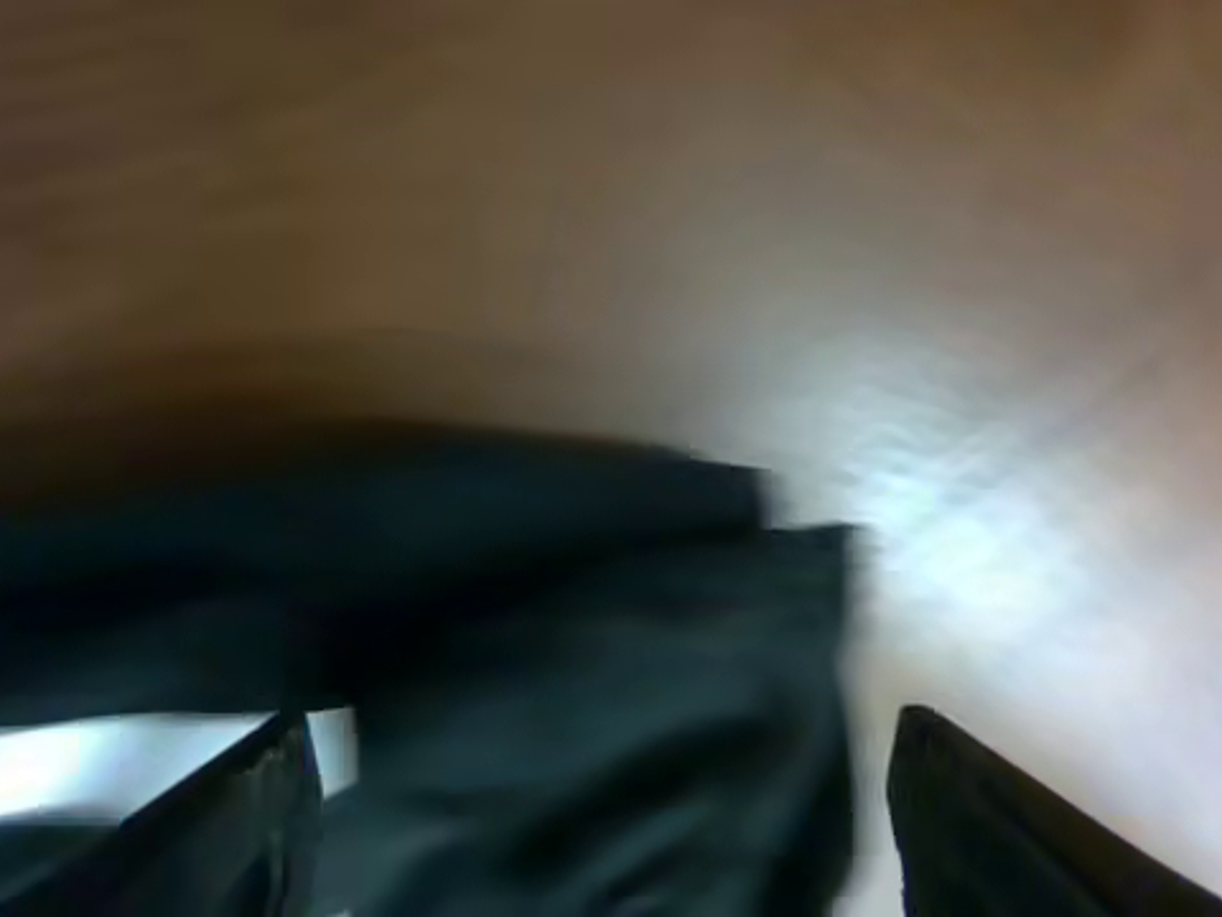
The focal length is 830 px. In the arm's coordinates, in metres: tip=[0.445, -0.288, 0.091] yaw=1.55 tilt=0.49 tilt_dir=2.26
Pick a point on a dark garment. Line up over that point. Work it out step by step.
Dark garment: pixel (538, 594)
Going straight down, the gripper lands at: (448, 558)
Gap right in the image ≈ 0.019 m
Gap up in the image ≈ -0.010 m
Image right, in the arm's axes = (cos(yaw), sin(yaw)) = (cos(1.55), sin(1.55)) = (0.021, 1.000)
Image up, in the arm's axes = (-sin(yaw), cos(yaw)) = (-1.000, 0.021)
Move = gap right × image right + gap up × image up = 0.019 × (0.021, 1.000) + (-0.010) × (-1.000, 0.021) = (0.010, 0.019) m
Target = tip + move = (0.445, -0.288) + (0.010, 0.019) = (0.455, -0.269) m
Length of the move = √(0.010² + 0.019²) = 0.021 m
Lined up before the move (within 0.02 m)? 0.021 ≥ 0.02, so no
